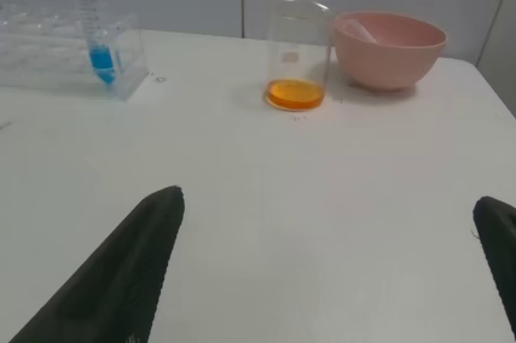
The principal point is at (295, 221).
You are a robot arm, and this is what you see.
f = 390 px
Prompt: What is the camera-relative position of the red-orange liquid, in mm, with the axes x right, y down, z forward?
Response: (-2, -154, 475)

